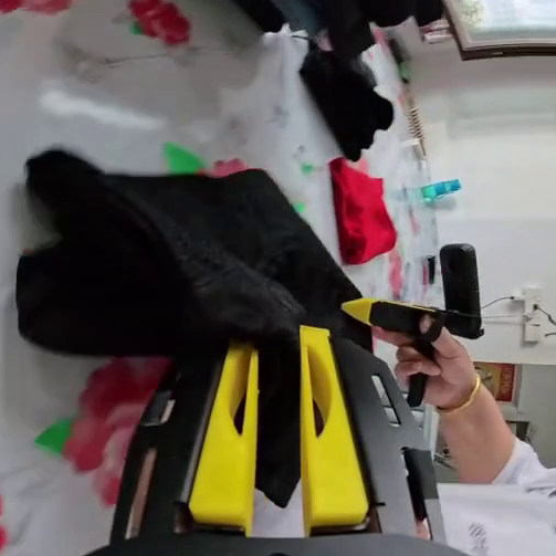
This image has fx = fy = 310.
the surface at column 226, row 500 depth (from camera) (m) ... 0.056
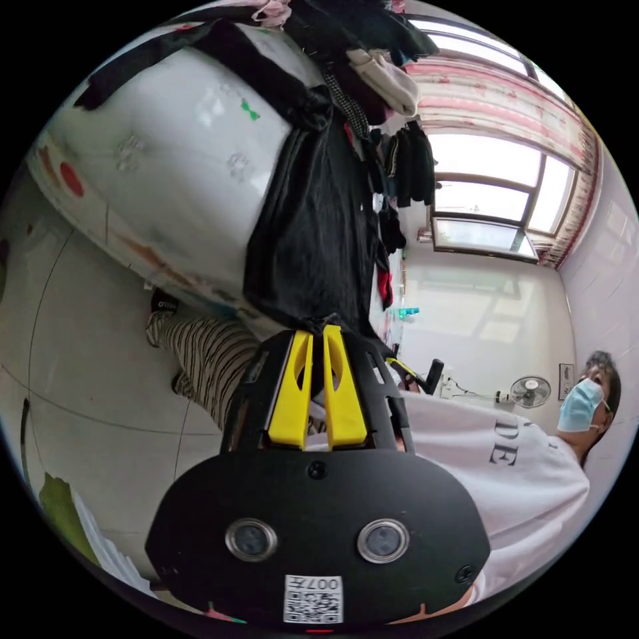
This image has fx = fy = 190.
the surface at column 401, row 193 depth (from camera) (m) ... 0.580
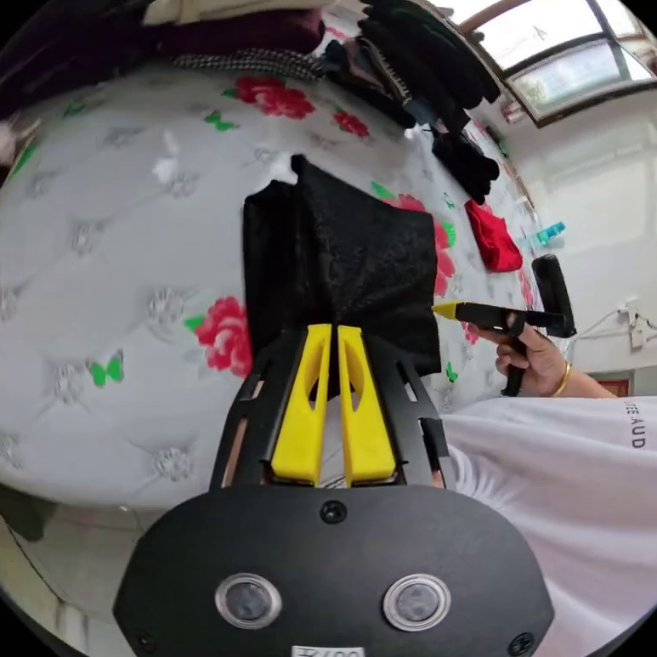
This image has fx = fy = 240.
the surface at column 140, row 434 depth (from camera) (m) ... 0.152
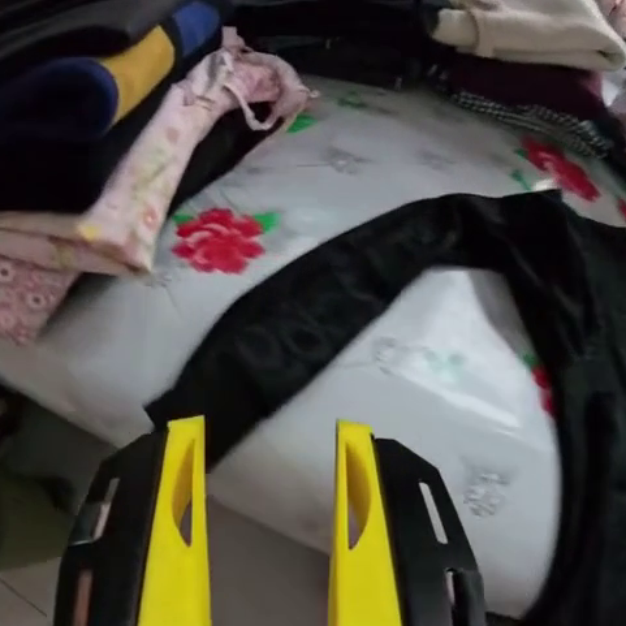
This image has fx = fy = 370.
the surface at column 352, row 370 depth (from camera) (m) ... 0.195
